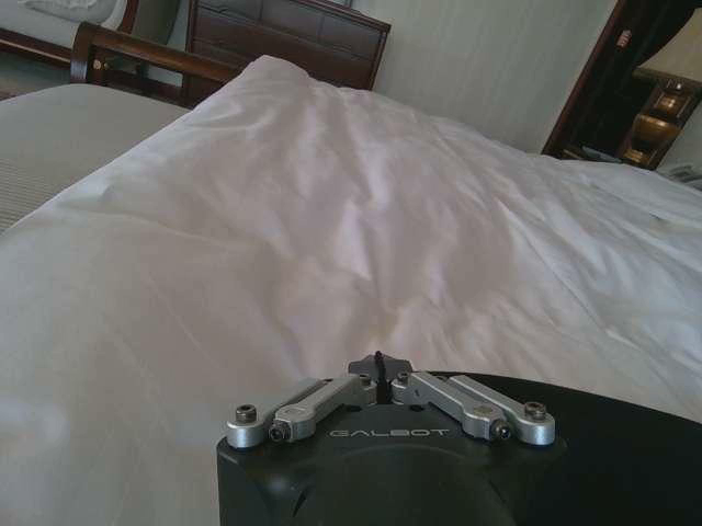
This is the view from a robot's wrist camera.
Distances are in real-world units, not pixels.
the point at (502, 129) ↔ the point at (491, 336) distance = 3.462 meters
the point at (502, 129) depth value = 3.411 meters
the point at (34, 349) z distance from camera = 0.159 meters
